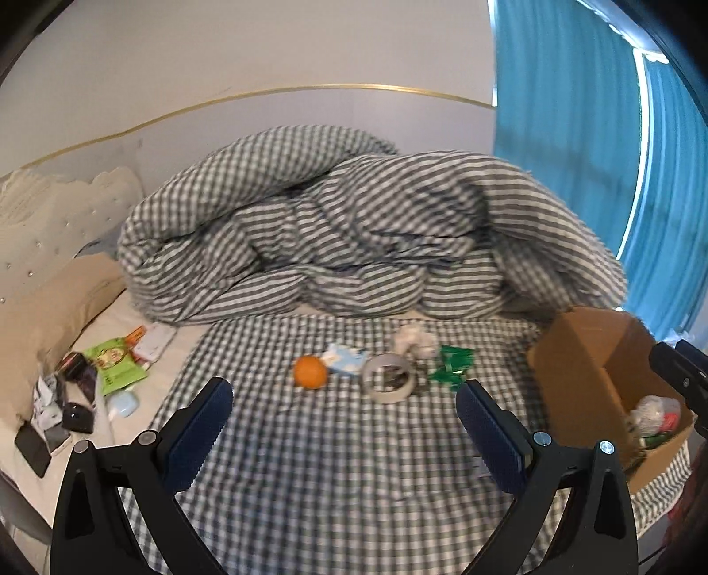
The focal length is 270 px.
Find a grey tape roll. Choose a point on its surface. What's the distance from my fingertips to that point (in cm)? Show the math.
Where the fingertips would meet: pixel (343, 373), depth ≈ 13.1 cm
Grey tape roll: pixel (387, 360), depth ≈ 45.4 cm
Ahead = object depth − fingertip depth = 45.4 − 13.1 = 32.3 cm
Right of the fingertips ≈ 7.4 cm
Down from the fingertips ≈ 6.3 cm
Straight-line distance = √(ahead² + right² + down²) = √(32.3² + 7.4² + 6.3²) = 33.7 cm
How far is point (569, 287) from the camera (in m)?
0.38
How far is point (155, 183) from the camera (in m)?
1.21
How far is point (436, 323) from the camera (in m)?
0.54
